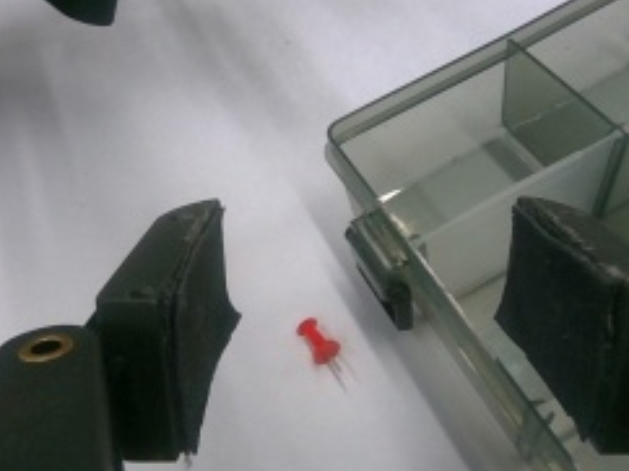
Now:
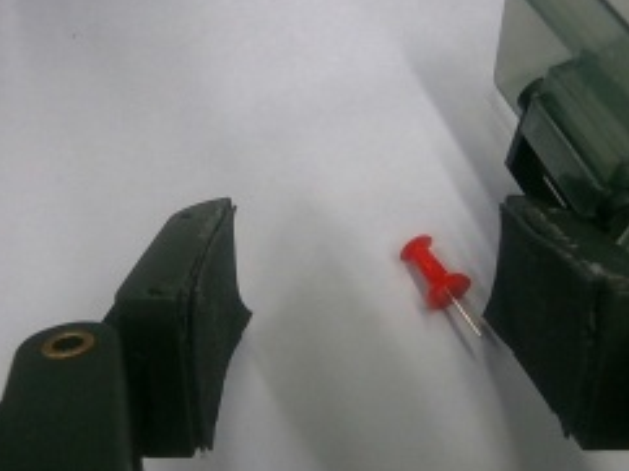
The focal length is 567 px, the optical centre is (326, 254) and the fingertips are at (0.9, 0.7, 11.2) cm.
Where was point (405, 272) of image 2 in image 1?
[301, 342]
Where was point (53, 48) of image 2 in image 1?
[67, 215]
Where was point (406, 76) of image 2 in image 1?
[301, 213]
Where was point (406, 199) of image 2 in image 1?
[300, 294]
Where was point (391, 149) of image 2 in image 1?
[291, 263]
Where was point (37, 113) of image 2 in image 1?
[60, 262]
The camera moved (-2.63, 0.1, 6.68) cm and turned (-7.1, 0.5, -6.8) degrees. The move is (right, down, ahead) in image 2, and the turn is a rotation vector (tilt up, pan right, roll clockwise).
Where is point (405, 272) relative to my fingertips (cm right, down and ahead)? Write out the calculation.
In image 1: (301, 342)
Lens distortion: small
With the camera's turn undone = (301, 342) rotated by (7.1, -0.5, 6.8) degrees = (290, 267)
Disparity in x = 290 - 405 = -115 px
Pixels from centre = 290 - 326 = -36 px
Depth = (focal length * move right - pixels from centre * move ahead) / disparity = (567 * (-2.63) - (-36) * 6.68) / (-115) = (-1491.21 - (-240.48)) / (-115) = -1250.73 / (-115) = 10.9 cm
Right of the camera = (x - centre x) * depth / focal length = (405 - 326) * 10.9 / 567 = 1.5 cm
Down from the camera = (y - centre y) * depth / focal length = (272 - 254) * 10.9 / 567 = 0.3 cm
Offset = (right, down, depth) - fingertips = (1.5, 0.3, 10.9) - (0.9, 0.7, 11.2) = (0.6, -0.4, -0.3) cm
Between the fingers? yes
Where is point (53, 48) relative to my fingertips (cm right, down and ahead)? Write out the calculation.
In image 1: (67, 215)
Lens distortion: small
With the camera's turn undone = (67, 215) rotated by (7.1, -0.5, 6.8) degrees = (67, 112)
Disparity in y = 112 - 48 = 64 px
Pixels from centre = 112 - 254 = -142 px
Depth = (focal length * move down - pixels from centre * move ahead) / disparity = (567 * 0.1 - (-142) * 6.68) / 64 = (56.7 - (-948.56)) / 64 = 1005.26 / 64 = 15.7 cm
Right of the camera = (x - centre x) * depth / focal length = (53 - 326) * 15.7 / 567 = -7.6 cm
Down from the camera = (y - centre y) * depth / focal length = (48 - 254) * 15.7 / 567 = -5.7 cm
Offset = (right, down, depth) - fingertips = (-7.6, -5.7, 15.7) - (0.9, 0.7, 11.2) = (-8.5, -6.4, 4.5) cm
Between the fingers? no
